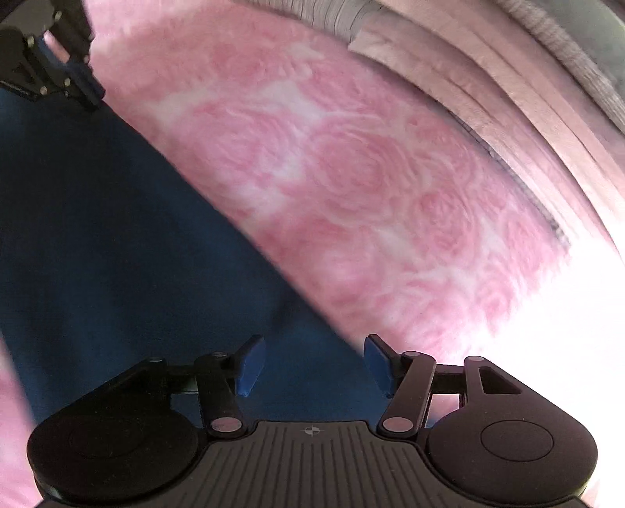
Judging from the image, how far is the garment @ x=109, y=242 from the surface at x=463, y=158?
44.0 cm.
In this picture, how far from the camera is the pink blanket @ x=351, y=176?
27.4 cm.
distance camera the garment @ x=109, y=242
18.0 cm.
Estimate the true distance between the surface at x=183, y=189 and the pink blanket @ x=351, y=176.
15.8 cm.
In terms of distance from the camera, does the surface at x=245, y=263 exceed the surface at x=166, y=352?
Yep.
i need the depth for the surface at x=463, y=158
35.7 cm.
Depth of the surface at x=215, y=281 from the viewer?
19.8 cm.
